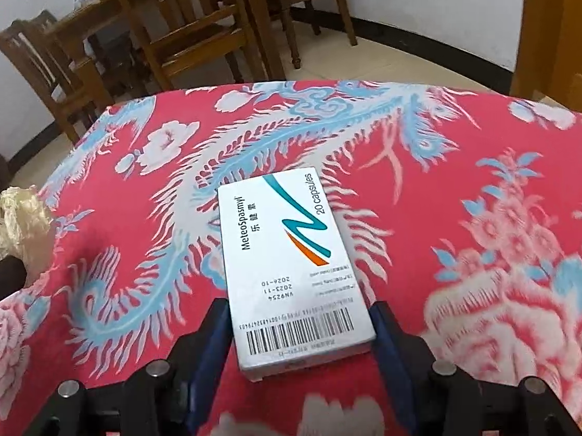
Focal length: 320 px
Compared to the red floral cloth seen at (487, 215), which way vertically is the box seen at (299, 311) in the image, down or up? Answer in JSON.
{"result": "down"}

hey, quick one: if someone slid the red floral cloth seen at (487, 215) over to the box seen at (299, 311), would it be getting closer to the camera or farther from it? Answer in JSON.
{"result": "closer"}

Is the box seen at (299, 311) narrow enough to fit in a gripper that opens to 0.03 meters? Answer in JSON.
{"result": false}

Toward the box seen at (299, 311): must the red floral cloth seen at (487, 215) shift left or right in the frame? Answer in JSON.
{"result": "left"}

